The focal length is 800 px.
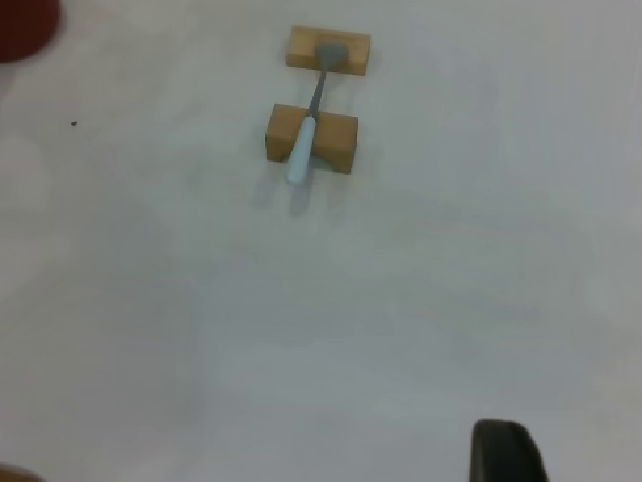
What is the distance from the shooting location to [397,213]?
547 mm

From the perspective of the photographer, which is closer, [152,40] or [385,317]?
[385,317]

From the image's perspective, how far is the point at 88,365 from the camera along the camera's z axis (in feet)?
1.591

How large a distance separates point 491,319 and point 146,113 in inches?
11.21

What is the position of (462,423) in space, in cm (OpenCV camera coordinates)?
(8.4, 10.9, 47.5)

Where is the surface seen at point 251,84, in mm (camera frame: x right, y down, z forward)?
(-52, -117, 599)

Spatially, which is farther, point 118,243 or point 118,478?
point 118,243

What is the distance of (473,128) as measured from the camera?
58.6cm

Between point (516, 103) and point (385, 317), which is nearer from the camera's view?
point (385, 317)

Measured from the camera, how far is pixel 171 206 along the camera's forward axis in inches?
21.39

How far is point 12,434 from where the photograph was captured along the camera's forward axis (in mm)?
463

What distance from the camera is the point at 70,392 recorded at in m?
0.477

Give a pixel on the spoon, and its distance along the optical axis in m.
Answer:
(301,153), 0.530 m

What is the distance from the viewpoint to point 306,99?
595 mm

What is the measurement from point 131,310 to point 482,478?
0.422 m

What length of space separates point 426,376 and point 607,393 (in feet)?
0.361

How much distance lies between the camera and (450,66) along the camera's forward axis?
2.017 feet

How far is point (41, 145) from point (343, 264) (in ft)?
0.754
